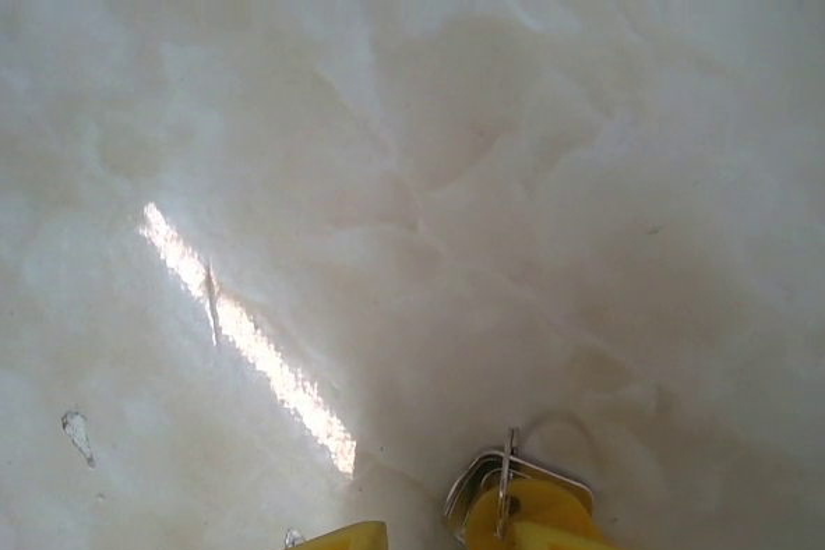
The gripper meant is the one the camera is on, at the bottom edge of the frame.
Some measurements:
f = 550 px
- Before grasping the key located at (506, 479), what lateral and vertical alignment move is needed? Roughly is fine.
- Right 1 cm, up 1 cm
